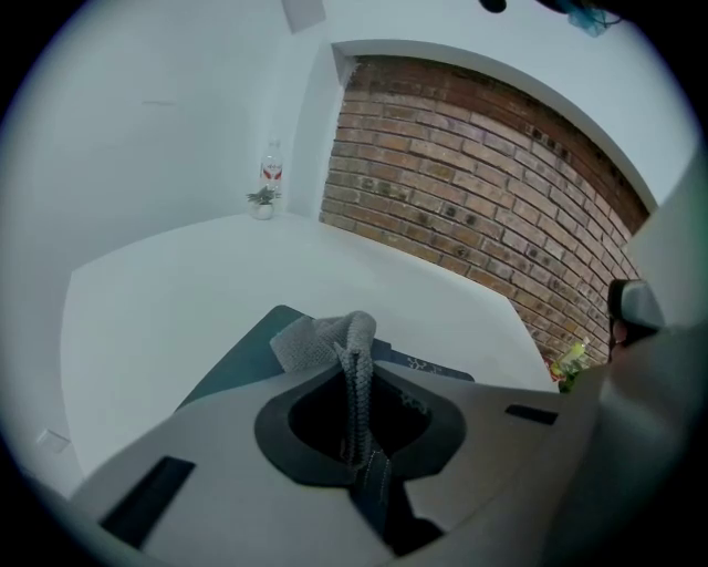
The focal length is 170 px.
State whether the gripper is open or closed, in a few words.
Closed on a grey cloth
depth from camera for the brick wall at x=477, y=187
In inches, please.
17.8 inches.
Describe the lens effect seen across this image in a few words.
Fisheye distortion with dark corners
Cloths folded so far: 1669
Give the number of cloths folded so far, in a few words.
1669 cloths
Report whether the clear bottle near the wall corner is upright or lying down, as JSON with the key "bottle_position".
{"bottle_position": "upright"}
